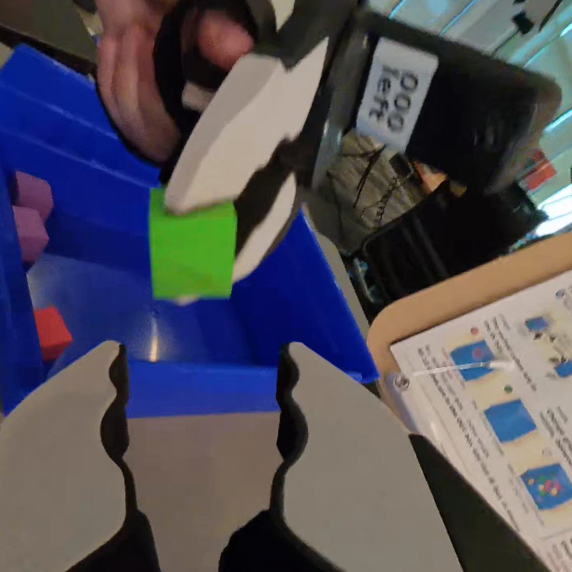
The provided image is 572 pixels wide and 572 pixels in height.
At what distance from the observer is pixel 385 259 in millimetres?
2364

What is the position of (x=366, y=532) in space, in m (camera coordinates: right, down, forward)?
(0.013, 0.040, 0.069)

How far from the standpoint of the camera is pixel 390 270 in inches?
91.38

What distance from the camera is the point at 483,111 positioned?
0.723ft

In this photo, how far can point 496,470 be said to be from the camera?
387mm

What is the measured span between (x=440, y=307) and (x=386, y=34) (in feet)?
0.894

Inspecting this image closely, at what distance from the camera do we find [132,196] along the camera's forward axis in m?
0.394

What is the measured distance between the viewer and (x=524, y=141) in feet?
0.715

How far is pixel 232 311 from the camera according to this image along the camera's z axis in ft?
1.577

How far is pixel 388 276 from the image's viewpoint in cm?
231.6

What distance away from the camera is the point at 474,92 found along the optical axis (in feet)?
0.723

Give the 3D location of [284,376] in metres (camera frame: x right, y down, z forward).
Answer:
(-0.001, 0.025, 0.117)

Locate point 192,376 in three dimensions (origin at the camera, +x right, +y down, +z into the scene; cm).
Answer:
(-5.1, 5.0, 23.3)
